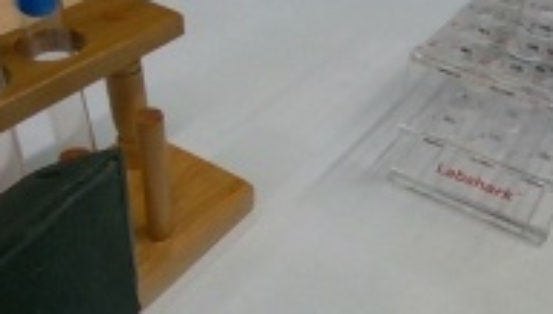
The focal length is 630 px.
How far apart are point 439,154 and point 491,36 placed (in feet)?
0.206

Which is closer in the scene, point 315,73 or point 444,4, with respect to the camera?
point 315,73

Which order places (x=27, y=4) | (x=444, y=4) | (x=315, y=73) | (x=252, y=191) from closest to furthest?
(x=27, y=4) → (x=252, y=191) → (x=315, y=73) → (x=444, y=4)

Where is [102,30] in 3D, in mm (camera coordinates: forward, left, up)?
(234, 61, 45)

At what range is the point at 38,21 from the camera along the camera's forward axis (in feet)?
0.684

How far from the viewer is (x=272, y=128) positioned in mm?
334

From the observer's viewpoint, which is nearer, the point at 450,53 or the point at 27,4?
the point at 27,4

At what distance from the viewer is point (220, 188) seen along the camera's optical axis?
275 millimetres

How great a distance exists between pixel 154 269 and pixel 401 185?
0.406 feet

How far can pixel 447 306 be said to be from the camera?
243 millimetres

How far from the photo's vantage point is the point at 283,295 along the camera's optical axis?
0.817 ft

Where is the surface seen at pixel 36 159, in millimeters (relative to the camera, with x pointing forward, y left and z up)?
(312, 110, -1)

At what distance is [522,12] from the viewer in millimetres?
296

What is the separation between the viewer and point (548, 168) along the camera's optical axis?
0.246 m

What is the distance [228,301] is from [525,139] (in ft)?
0.448

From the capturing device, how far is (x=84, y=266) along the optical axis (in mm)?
80

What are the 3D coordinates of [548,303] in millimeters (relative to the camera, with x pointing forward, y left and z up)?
(243, -112, -61)

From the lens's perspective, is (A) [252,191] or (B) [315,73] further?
(B) [315,73]

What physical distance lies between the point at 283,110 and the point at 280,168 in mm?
49

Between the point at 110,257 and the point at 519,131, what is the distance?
208 mm

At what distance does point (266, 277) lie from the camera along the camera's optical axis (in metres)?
0.256

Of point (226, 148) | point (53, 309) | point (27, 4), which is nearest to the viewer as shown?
point (53, 309)
